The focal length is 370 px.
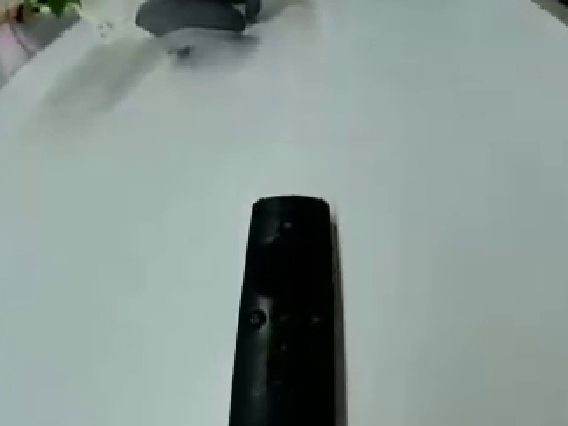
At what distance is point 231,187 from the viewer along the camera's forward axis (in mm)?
221

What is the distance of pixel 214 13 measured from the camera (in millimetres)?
322

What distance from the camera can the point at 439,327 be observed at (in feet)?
0.470

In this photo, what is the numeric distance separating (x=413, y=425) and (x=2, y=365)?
241 mm

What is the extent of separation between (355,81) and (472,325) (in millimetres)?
209

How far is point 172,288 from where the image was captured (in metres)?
0.181

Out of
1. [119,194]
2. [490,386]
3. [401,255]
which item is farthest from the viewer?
[119,194]

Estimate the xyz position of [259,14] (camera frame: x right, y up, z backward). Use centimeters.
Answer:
(-3.1, 26.8, -43.9)

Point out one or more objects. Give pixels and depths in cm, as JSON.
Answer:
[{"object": "black remote control", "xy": [282, 374], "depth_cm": 12.6}, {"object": "white desk", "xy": [544, 267], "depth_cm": 15.2}]

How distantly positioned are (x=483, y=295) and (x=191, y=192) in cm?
17.4

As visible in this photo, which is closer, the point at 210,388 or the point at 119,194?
the point at 210,388

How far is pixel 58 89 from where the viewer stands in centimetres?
46.3

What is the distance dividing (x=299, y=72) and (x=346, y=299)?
216mm

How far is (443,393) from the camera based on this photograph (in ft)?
0.409

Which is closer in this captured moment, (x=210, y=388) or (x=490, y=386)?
(x=490, y=386)

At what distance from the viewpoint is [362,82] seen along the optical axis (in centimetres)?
27.7

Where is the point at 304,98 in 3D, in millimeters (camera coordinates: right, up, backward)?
(15, 88, -272)

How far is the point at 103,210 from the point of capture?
0.236m
